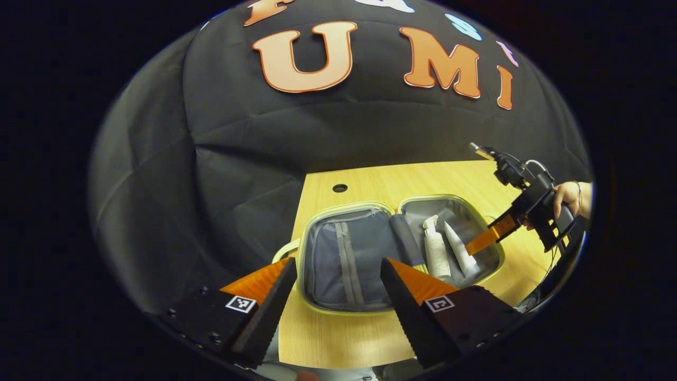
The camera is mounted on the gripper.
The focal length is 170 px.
Prompt: Taking depth into account, what's the distance between the spot at pixel (310, 128) and the spot at pixel (406, 172)? No need to be exact. Spell it out.
Response: Forty-five centimetres

Prompt: The spot at pixel (310, 128) and the spot at pixel (281, 87): which one is nearer to the camera?
Response: The spot at pixel (281, 87)

Prompt: Camera-to-spot at pixel (409, 141) range? No need to be exact. Spell it out.
Response: Sixty centimetres

Prompt: Where along the depth axis is the spot at pixel (255, 106), counting from the camera? No need to be exact. Spell it out.
Response: Forty-seven centimetres

Prompt: What's the depth to the spot at pixel (351, 195)? No need to be exact. Spell it out.
Response: Sixty-two centimetres

Prompt: what is distance of the spot at pixel (412, 176) to the camera
No need to be exact. Spell it out.
Response: Sixty-seven centimetres

Prompt: What distance is there between the spot at pixel (281, 87) and the spot at pixel (255, 106)? No need to be exact. Spell it out.
Response: Twelve centimetres

